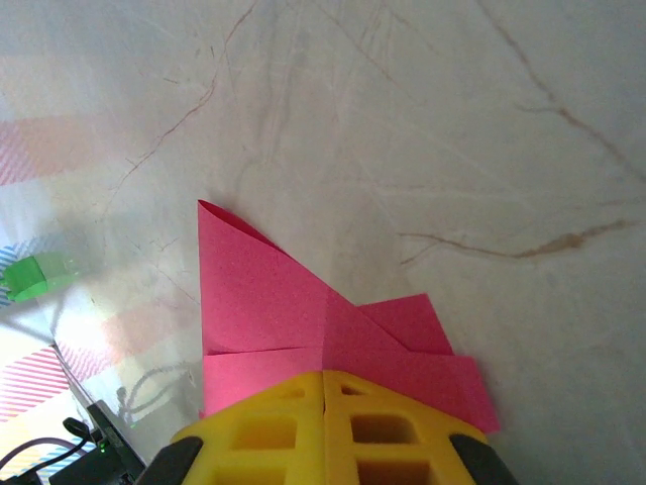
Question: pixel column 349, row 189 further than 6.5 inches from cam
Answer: nope

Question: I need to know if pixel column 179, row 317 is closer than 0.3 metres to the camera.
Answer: yep

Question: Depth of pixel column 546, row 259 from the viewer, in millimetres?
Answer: 49 millimetres

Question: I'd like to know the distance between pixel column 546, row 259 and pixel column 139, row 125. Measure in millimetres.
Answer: 114 millimetres

